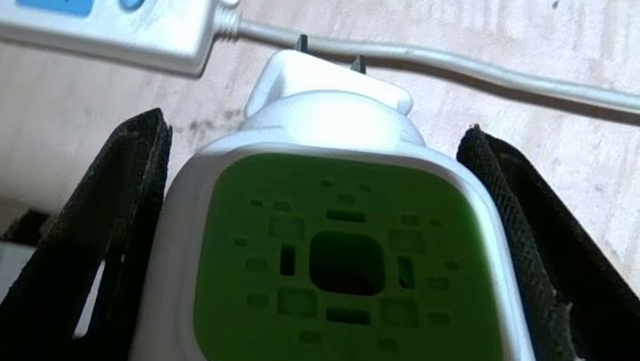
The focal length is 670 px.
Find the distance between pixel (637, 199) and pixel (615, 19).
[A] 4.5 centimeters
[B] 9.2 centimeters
B
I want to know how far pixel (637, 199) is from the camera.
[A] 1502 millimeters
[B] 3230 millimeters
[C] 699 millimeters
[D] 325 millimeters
D
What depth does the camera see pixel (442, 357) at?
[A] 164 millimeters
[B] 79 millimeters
B
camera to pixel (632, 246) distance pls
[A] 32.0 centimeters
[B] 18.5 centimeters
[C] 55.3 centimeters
A
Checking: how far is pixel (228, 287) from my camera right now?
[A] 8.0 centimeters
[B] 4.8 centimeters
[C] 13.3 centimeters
A
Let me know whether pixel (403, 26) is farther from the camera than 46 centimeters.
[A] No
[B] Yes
A
